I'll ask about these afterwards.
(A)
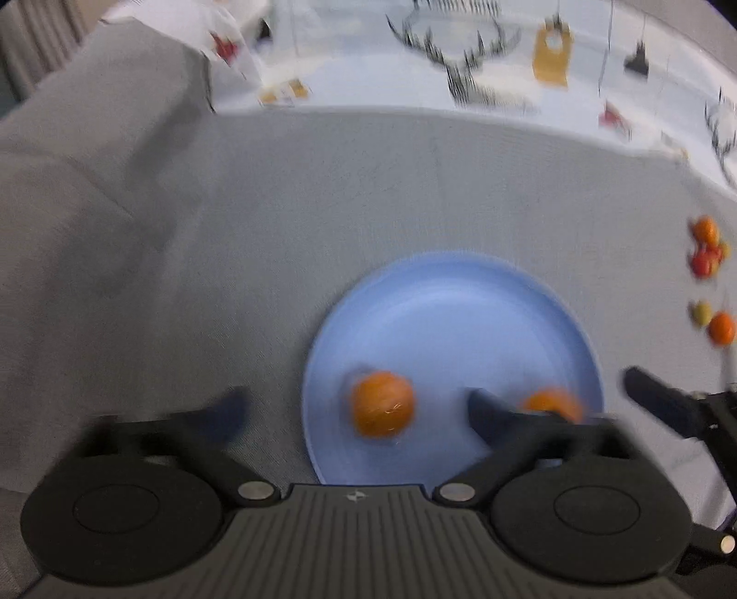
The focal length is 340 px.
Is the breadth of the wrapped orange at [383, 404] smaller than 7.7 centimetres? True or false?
True.
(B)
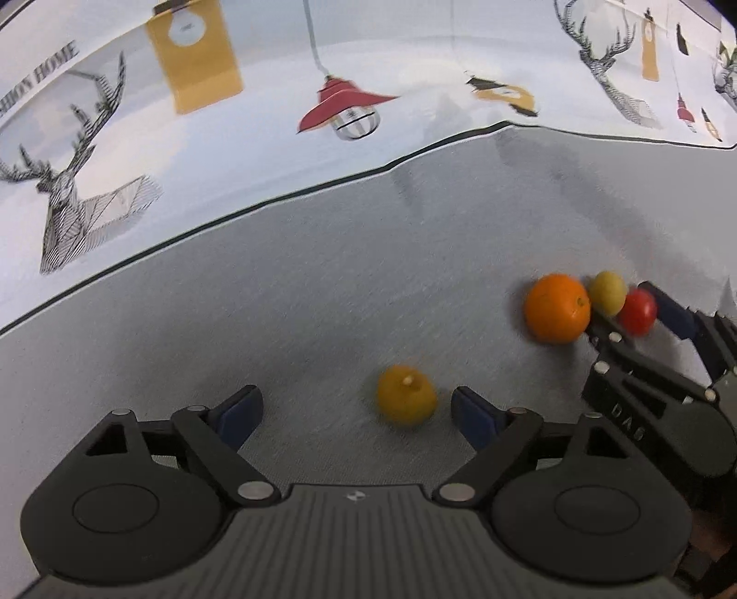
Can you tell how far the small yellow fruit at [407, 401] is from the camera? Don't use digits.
Fourteen centimetres.
